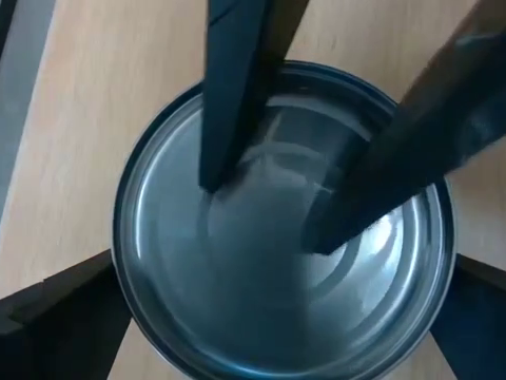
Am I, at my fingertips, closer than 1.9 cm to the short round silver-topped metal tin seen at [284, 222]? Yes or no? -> no
